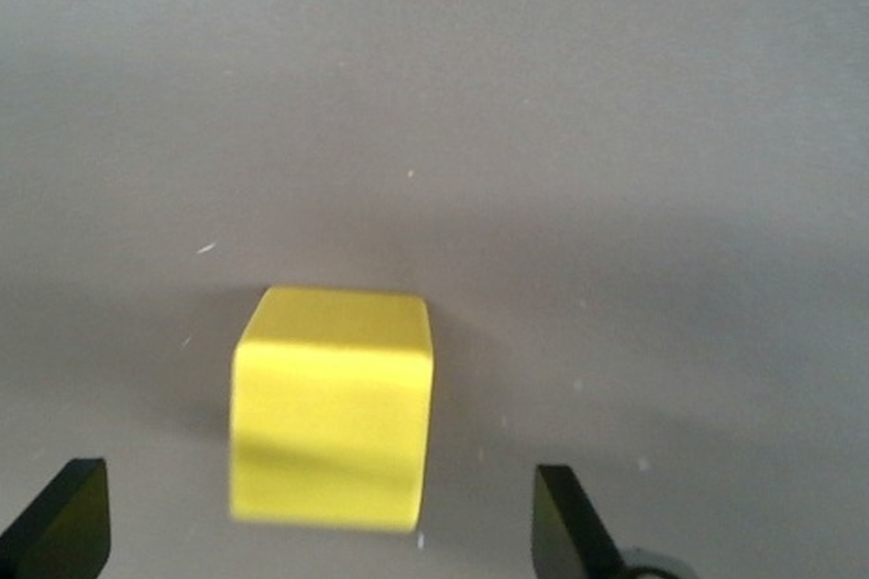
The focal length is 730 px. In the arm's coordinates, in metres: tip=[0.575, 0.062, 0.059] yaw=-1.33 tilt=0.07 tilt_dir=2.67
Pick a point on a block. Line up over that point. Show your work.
Block: at (334, 411)
Going straight down, the gripper lands at: (334, 444)
Gap right in the image ~ 0.000 m
Gap up in the image ~ 0.009 m
Image right, in the arm's axes = (cos(yaw), sin(yaw)) = (cos(-1.33), sin(-1.33)) = (0.238, -0.971)
Image up, in the arm's axes = (-sin(yaw), cos(yaw)) = (0.971, 0.238)
Move = gap right * image right + gap up * image up = 0.000 * (0.238, -0.971) + 0.009 * (0.971, 0.238) = (0.009, 0.002) m
Goal = tip + move = (0.575, 0.062) + (0.009, 0.002) = (0.584, 0.064) m
Distance to move = sqrt(0.009**2 + 0.002**2) = 0.009 m
Lined up already (within 0.02 m)? 0.009 < 0.02, so yes
